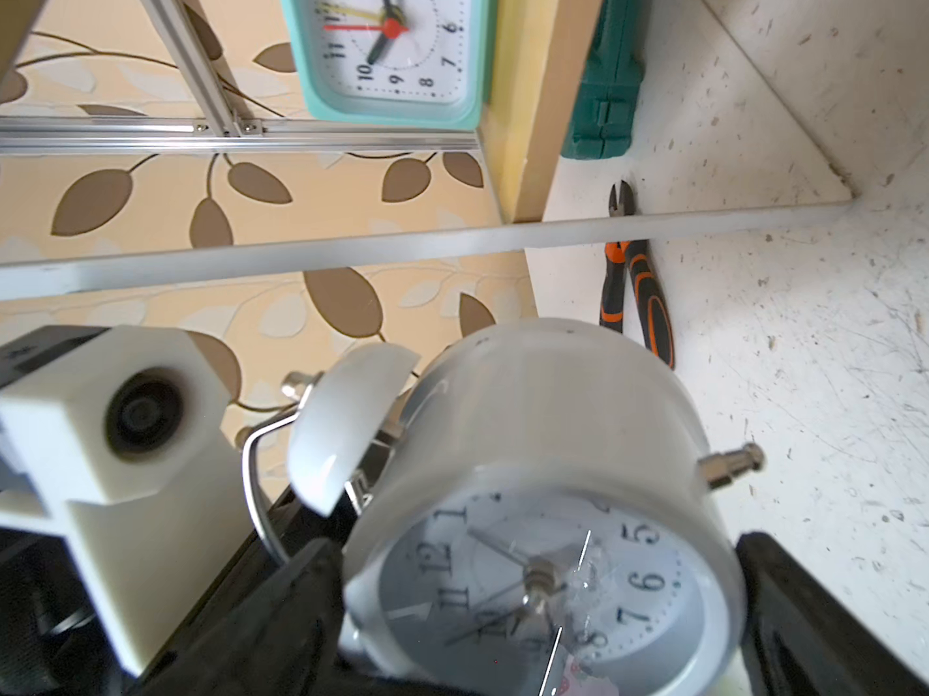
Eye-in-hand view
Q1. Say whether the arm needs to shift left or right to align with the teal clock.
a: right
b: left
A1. b

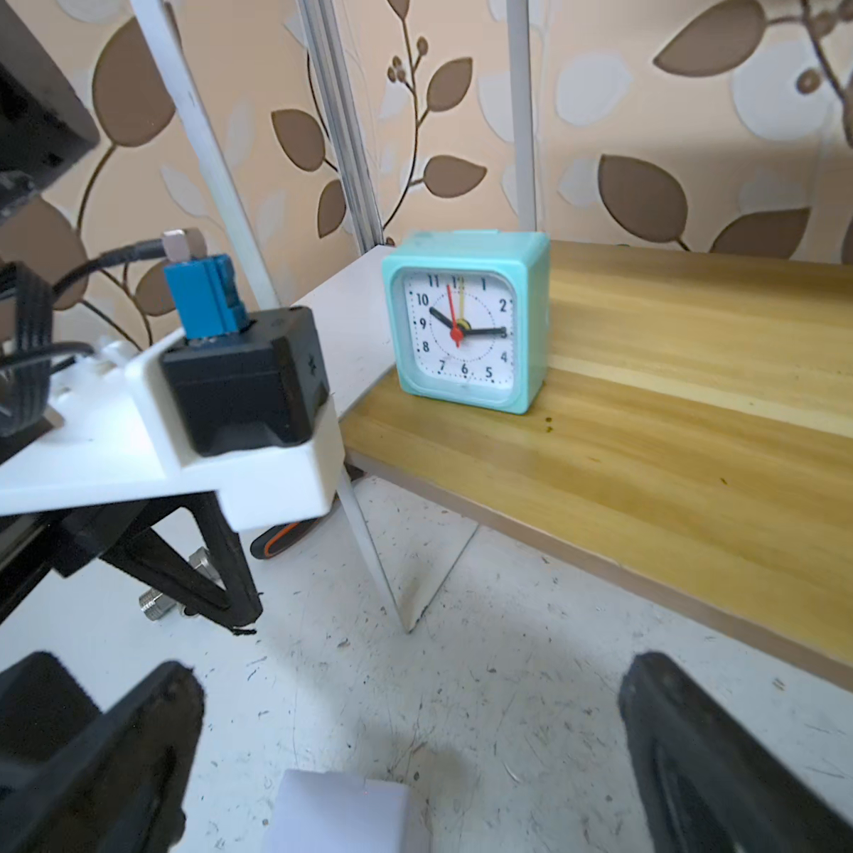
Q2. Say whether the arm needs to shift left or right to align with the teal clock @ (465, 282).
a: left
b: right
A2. b

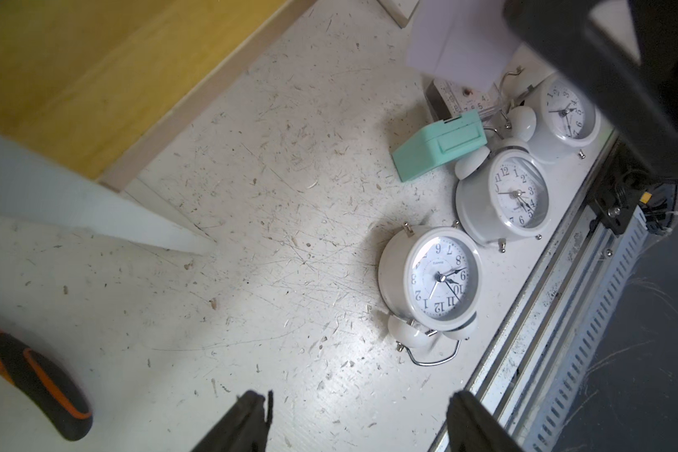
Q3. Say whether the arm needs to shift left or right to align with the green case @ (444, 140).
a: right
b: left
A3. a

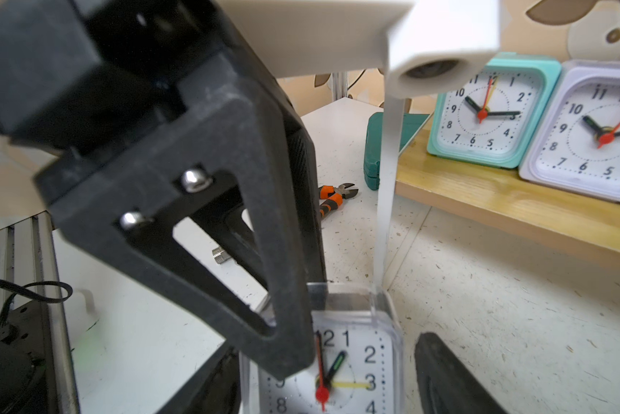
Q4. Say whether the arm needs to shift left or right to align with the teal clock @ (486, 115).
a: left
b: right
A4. b

